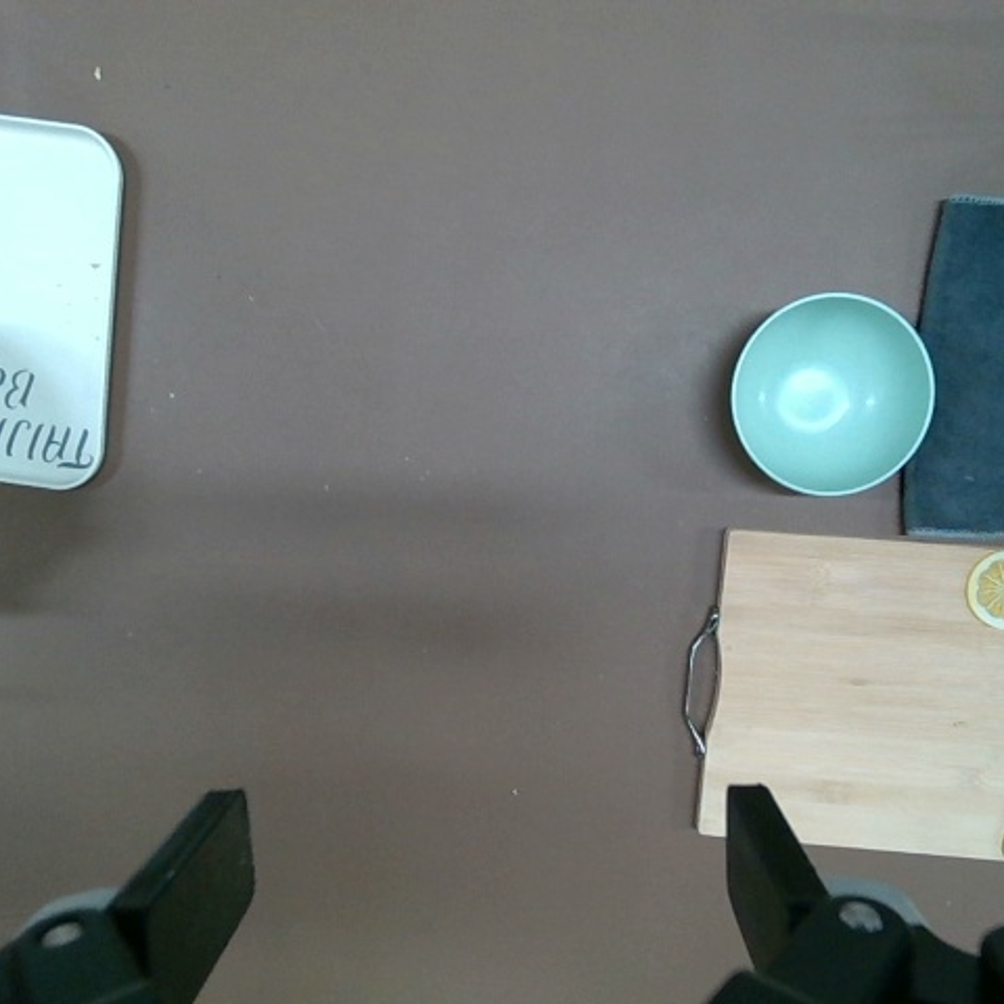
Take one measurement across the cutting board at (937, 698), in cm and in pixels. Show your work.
Physical size ≈ 23.5 cm
Endpoints: (923, 852), (951, 545)
Size in pixels = sqrt((951 - 923)^2 + (852 - 545)^2) = 308 px
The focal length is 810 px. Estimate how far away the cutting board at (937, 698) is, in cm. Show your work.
Depth = focal length * physical size / size in pixels = 810 * 23.5 / 308 = 61.8 cm
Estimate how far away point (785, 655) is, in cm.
59.7
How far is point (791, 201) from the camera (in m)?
0.571
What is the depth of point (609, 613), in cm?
61.2
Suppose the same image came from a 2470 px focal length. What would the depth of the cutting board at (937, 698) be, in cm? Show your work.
Depth = focal length * physical size / size in pixels = 2470 * 23.5 / 308 = 188.5 cm
